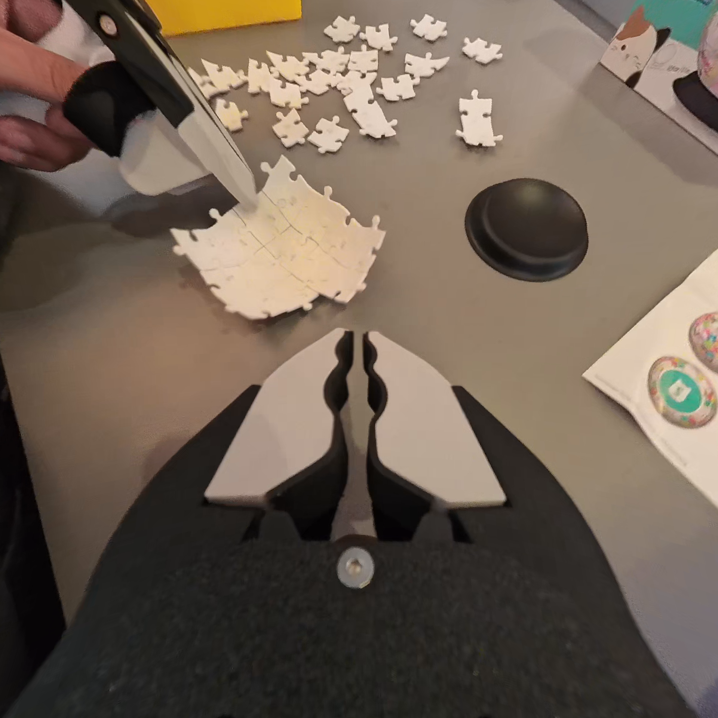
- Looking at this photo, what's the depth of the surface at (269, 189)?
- 0.199 meters
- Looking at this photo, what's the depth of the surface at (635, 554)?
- 0.163 meters
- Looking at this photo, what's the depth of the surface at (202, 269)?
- 0.186 meters
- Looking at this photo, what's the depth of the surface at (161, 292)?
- 0.207 meters
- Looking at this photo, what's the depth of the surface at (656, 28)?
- 0.249 meters
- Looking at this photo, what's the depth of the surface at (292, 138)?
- 0.249 meters
